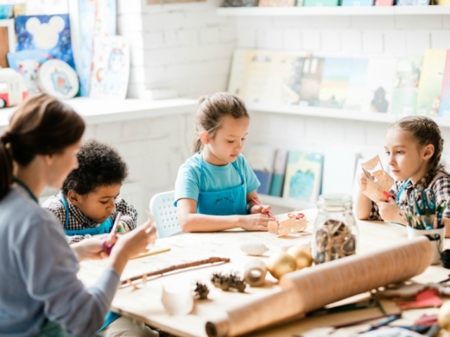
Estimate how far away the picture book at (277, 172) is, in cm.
430.1
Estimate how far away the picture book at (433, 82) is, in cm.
352.1
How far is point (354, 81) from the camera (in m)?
3.852
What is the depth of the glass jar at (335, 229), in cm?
183.4
